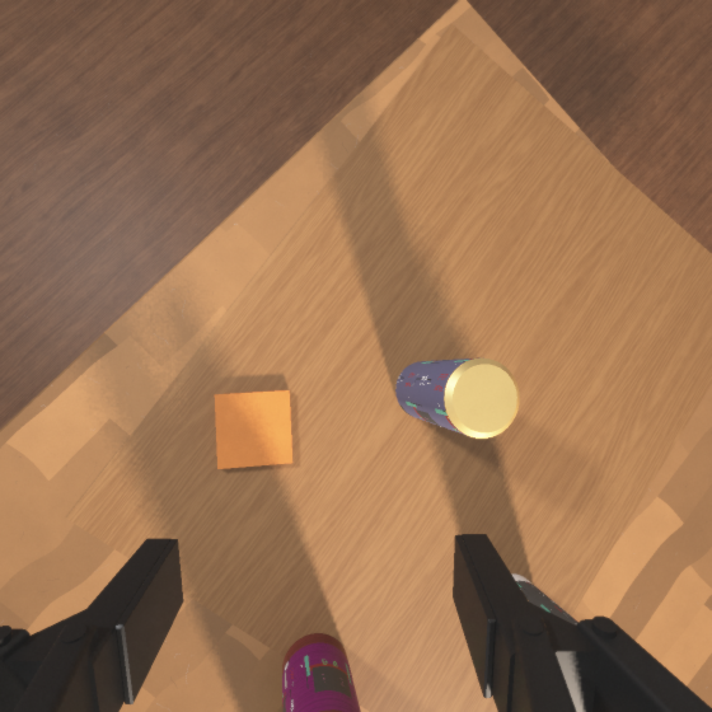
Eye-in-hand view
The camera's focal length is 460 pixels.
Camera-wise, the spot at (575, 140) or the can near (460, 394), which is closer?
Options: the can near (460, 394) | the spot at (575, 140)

the can near (460, 394)

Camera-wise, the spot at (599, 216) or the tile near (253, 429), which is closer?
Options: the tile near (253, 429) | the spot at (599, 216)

the tile near (253, 429)

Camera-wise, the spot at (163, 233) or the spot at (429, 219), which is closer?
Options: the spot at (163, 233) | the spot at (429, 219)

the spot at (429, 219)

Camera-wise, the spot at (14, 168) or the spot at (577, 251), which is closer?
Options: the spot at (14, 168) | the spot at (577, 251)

the spot at (577, 251)

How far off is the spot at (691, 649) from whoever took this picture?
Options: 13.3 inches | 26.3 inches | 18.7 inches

18.7 inches

